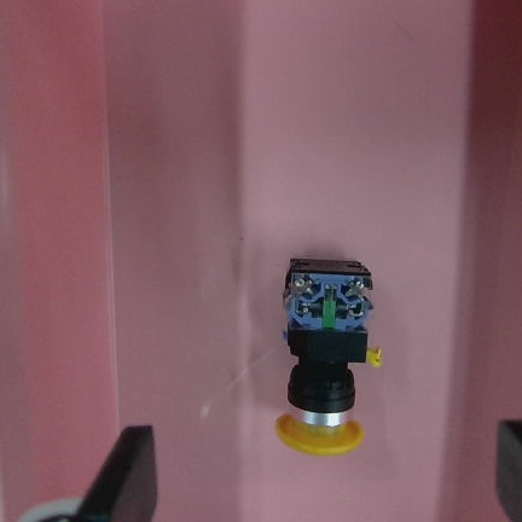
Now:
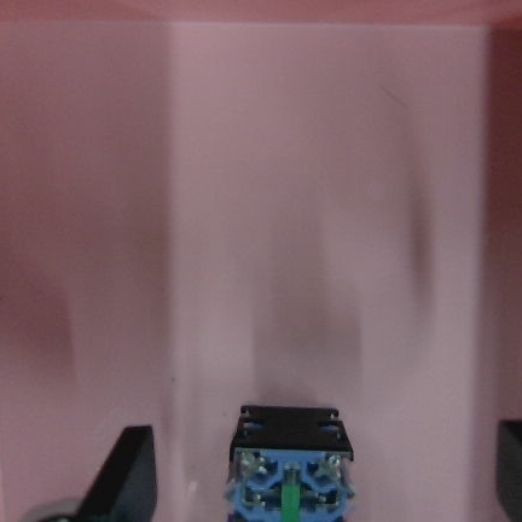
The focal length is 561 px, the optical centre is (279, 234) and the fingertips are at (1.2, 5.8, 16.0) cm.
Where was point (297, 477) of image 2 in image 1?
[334, 295]
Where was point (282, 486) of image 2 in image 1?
[323, 300]
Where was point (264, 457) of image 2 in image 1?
[311, 279]
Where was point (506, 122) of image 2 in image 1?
[487, 52]
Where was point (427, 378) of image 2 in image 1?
[425, 241]
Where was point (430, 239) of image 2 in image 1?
[430, 139]
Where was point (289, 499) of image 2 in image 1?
[328, 309]
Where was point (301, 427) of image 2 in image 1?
[335, 266]
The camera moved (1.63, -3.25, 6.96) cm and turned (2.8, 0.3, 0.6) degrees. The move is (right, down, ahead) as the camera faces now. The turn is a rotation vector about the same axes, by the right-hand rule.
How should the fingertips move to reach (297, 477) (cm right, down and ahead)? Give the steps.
In image 1: (334, 295)
Lens distortion: small
Without the rotation = (334, 295) rotated by (-2.8, -0.3, -0.6) degrees = (332, 322)
Parallax in y = 322 − 477 = -155 px
Pixels from centre = 322 − 234 = 88 px
Depth = (focal length × move down − pixels from centre × move ahead) ÷ parallax = (561 × (-3.25) − 88 × 6.96) ÷ (-155) = (-1823.25 − 612.48) ÷ (-155) = -2435.73 ÷ (-155) = 15.7 cm
Right of the camera = (x − centre x) × depth ÷ focal length = (297 − 279) × 15.7 ÷ 561 = 0.5 cm
Down from the camera = (y − centre y) × depth ÷ focal length = (477 − 234) × 15.7 ÷ 561 = 6.8 cm
Offset = (right, down, depth) − fingertips = (0.5, 6.8, 15.7) − (1.2, 5.8, 16.0) = (-0.7, 1.0, -0.3) cm
Would closing now pinch that exact spot? yes
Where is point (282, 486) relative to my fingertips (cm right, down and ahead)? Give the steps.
In image 1: (323, 300)
Lens distortion: small
Without the rotation = (323, 300) rotated by (-2.8, -0.3, -0.6) degrees = (321, 327)
Parallax in y = 327 − 486 = -159 px
Pixels from centre = 327 − 234 = 93 px
Depth = (focal length × move down − pixels from centre × move ahead) ÷ parallax = (561 × (-3.25) − 93 × 6.96) ÷ (-159) = (-1823.25 − 647.28) ÷ (-159) = -2470.53 ÷ (-159) = 15.5 cm
Right of the camera = (x − centre x) × depth ÷ focal length = (282 − 279) × 15.5 ÷ 561 = 0.1 cm
Down from the camera = (y − centre y) × depth ÷ focal length = (486 − 234) × 15.5 ÷ 561 = 7.0 cm
Offset = (right, down, depth) − fingertips = (0.1, 7.0, 15.5) − (1.2, 5.8, 16.0) = (-1.1, 1.2, -0.5) cm
Would closing now pinch that exact spot? maybe
